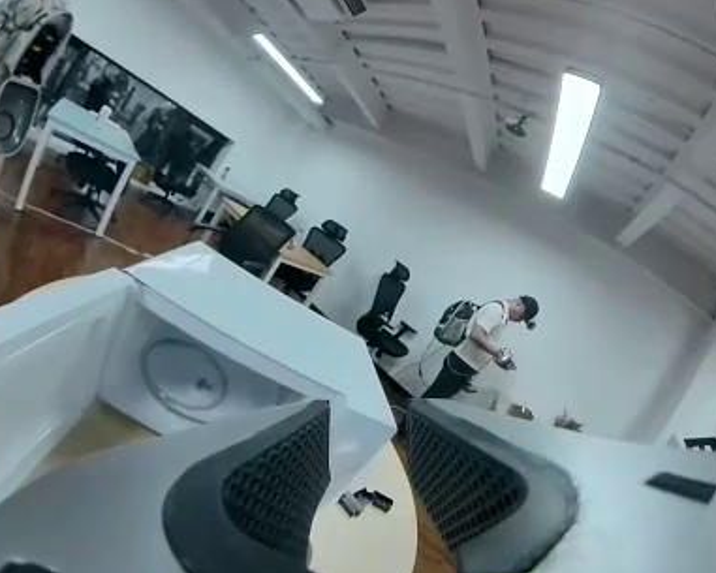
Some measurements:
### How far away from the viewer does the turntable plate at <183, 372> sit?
0.51 meters

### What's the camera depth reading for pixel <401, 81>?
2.76 meters

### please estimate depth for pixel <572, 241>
2.43 meters

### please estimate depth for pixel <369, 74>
2.95 meters

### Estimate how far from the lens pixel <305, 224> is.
3.99 meters

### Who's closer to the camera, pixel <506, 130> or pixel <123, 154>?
Pixel <123, 154>

